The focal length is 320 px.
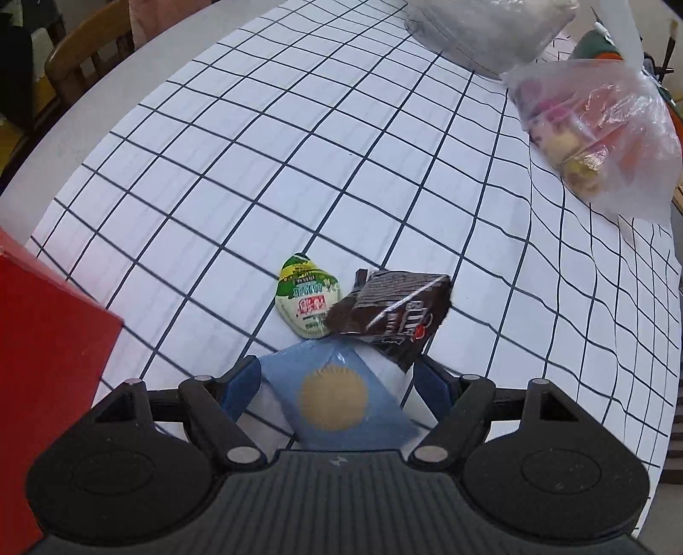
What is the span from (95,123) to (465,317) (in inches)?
14.33

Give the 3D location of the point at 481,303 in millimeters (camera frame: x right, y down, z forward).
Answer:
(98, 13, 202)

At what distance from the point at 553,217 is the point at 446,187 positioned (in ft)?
0.38

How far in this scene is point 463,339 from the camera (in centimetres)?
19.2

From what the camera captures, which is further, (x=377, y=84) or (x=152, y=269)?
(x=377, y=84)

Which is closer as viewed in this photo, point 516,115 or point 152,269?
point 152,269

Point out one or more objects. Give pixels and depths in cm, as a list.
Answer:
- blue packet (337, 397): 15.6 cm
- gridded tablecloth (299, 150): 22.3 cm

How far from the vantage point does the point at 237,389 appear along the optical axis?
0.371 ft

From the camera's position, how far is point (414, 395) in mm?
177

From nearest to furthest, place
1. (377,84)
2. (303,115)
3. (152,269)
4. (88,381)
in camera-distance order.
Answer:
(88,381) < (152,269) < (303,115) < (377,84)

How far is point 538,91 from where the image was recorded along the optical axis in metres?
0.24

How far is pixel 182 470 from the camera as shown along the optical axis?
0.05m

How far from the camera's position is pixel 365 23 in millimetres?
311

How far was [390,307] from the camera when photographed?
0.478 feet

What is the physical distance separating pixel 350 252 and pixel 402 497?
164 millimetres

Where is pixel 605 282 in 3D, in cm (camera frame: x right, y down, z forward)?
(25.7, -0.2, 22.7)

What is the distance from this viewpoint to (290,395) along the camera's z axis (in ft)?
0.51

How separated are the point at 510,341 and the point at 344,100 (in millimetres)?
236
